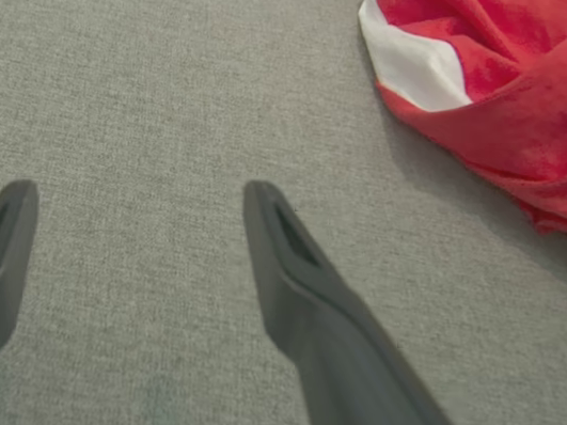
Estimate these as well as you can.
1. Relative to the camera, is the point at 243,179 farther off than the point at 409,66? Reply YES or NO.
NO.
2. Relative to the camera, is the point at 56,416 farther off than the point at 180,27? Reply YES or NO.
NO.
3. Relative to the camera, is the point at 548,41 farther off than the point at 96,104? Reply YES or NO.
YES.
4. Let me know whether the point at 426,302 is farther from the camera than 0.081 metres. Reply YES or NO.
YES.
